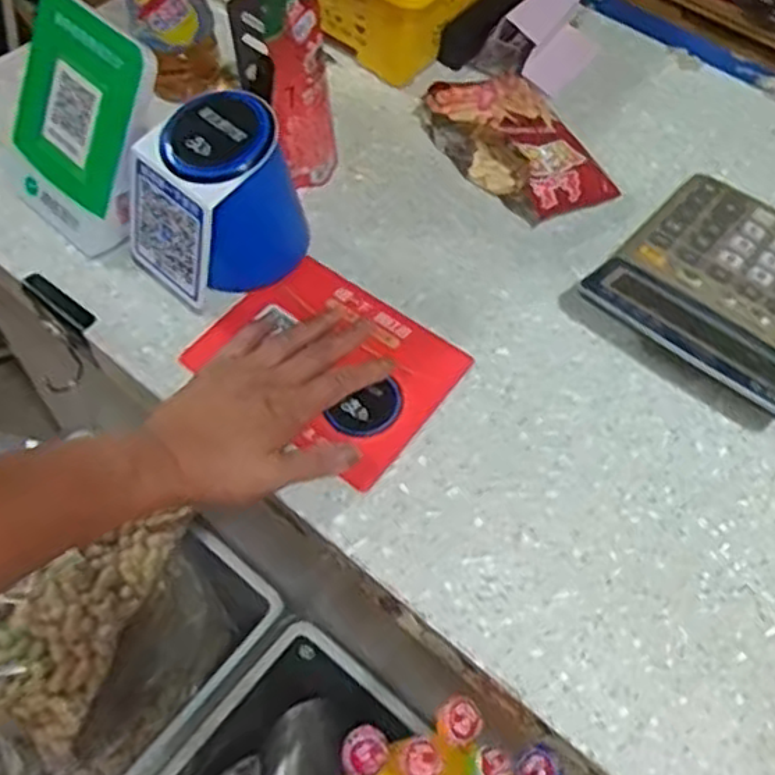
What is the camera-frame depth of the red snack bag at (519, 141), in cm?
68.6
